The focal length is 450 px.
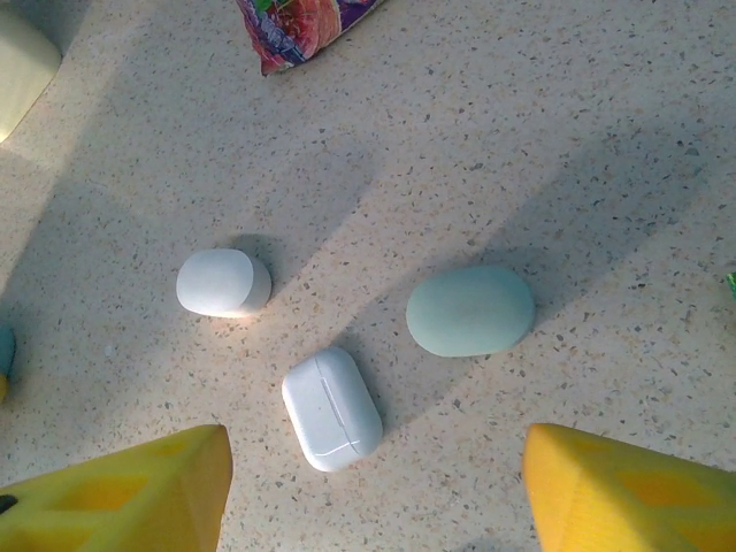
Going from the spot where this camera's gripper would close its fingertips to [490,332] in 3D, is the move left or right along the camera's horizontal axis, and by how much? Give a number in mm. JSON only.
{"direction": "right", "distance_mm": 53}

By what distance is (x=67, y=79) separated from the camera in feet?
1.421

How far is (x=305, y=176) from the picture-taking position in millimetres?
295

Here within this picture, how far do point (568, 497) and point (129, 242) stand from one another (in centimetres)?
35.3

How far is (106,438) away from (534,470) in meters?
0.312

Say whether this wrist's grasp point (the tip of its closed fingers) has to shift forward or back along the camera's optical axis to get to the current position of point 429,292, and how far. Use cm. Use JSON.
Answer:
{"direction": "forward", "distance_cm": 12.4}

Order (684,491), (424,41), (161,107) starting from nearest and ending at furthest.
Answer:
(684,491) < (424,41) < (161,107)

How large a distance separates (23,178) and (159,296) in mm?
231

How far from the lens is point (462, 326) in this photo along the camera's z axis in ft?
0.679

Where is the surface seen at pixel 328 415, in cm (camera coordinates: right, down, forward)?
(-2.1, 6.8, 22.5)

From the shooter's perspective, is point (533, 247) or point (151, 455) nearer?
point (151, 455)

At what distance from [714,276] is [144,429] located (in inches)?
13.06

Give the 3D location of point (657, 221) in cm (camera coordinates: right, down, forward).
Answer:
(13.5, -2.8, 21.0)

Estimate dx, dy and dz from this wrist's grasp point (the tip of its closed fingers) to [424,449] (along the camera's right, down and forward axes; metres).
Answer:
(0.026, 0.050, 0.132)

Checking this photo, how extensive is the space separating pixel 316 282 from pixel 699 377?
0.195 meters

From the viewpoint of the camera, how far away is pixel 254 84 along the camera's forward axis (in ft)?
1.092

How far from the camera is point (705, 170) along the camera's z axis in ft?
0.680

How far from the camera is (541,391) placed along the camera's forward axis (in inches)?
8.31

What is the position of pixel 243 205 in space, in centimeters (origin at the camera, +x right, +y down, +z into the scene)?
(-8.7, -5.2, 30.9)

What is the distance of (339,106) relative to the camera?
29.8cm

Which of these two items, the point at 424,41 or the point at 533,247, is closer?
the point at 533,247

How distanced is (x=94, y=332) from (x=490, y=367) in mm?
288

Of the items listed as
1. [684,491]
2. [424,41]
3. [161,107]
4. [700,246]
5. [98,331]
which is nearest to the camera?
[684,491]

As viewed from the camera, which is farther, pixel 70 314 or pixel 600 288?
pixel 70 314

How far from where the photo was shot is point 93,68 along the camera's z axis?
0.421 metres

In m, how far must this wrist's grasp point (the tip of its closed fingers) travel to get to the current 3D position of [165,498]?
0.042

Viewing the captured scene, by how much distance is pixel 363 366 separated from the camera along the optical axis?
24.8cm
